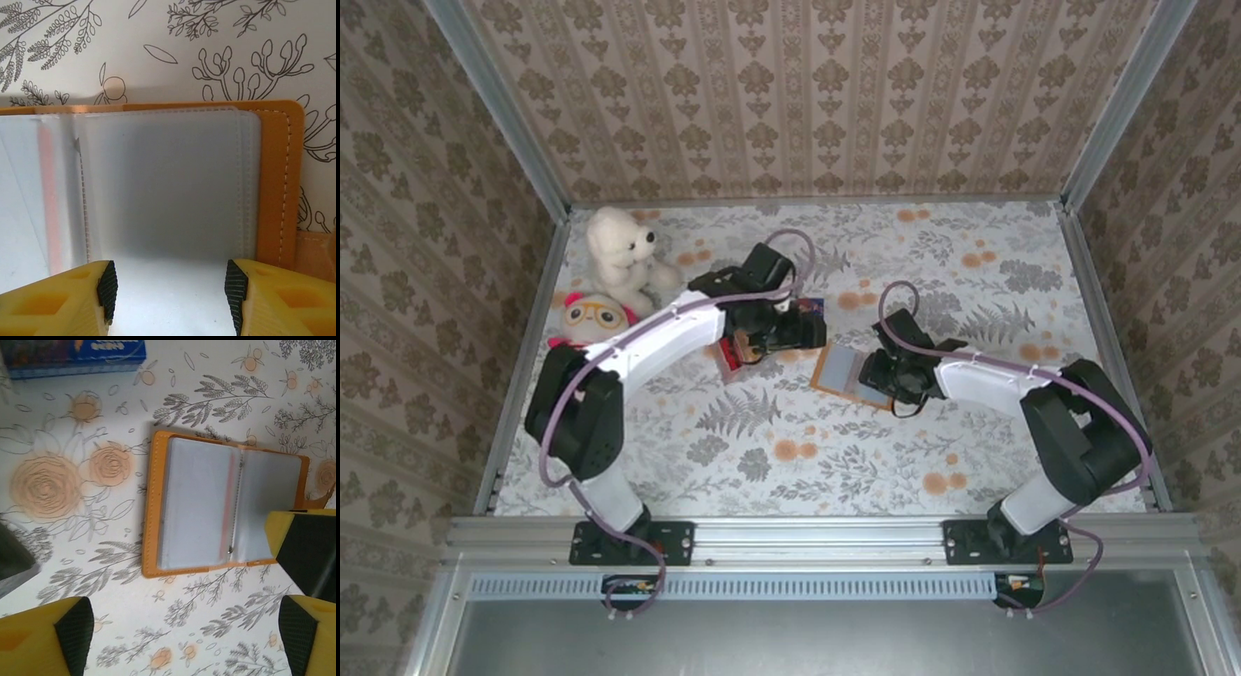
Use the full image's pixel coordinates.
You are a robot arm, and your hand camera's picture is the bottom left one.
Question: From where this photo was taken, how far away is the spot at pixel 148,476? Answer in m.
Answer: 0.194 m

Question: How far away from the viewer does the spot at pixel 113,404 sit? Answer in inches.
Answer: 7.1 in

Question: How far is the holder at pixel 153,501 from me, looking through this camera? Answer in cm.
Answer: 19.5 cm

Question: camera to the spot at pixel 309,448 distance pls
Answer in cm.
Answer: 25.6 cm

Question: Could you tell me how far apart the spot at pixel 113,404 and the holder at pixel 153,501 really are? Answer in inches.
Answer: 2.7 in

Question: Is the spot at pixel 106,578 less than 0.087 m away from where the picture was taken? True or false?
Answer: False

